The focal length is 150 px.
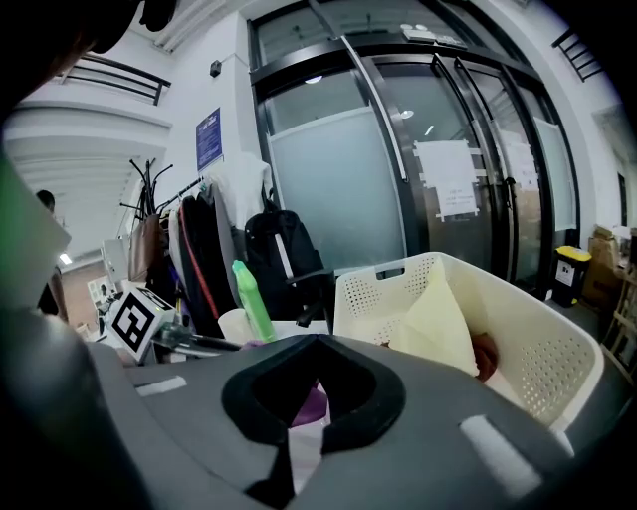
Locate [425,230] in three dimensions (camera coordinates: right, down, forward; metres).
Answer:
(0.747, -0.194, 0.910)

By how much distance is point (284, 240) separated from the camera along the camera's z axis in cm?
65.3

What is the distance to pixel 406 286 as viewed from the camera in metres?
0.333

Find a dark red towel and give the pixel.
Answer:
(484, 353)

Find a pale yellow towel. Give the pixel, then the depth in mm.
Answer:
[438, 330], 170 mm

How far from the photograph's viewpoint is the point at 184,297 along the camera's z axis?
61.0cm

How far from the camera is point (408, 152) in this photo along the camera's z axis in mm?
808

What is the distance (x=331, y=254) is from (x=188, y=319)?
1063 millimetres

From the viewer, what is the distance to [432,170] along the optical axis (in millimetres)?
813

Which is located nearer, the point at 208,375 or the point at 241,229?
the point at 208,375

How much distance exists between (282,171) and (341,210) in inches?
23.24

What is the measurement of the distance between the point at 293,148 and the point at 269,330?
127.6 cm

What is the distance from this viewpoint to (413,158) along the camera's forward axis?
32.23 inches

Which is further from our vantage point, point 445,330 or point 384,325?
point 384,325

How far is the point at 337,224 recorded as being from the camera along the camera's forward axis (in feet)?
3.660

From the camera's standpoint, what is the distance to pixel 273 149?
1084 mm

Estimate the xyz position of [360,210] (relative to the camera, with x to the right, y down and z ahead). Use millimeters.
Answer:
(312, -349, 1049)

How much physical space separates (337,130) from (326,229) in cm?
77.9

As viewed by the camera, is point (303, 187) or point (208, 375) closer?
point (208, 375)
